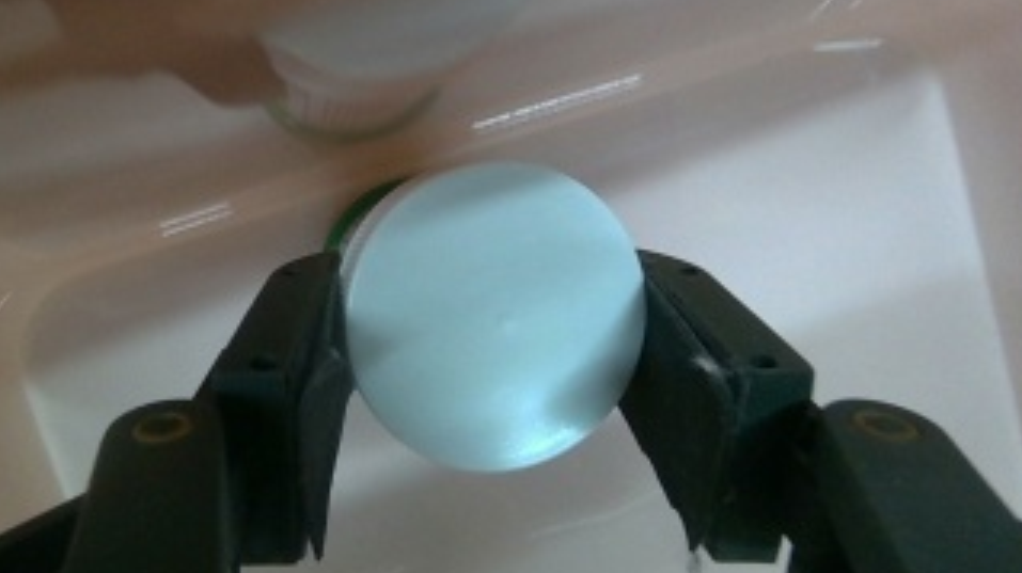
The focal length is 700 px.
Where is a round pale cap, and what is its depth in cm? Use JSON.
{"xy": [491, 312], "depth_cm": 8.6}
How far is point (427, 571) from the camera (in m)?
0.149
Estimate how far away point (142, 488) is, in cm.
6.2
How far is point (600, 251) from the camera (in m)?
0.087
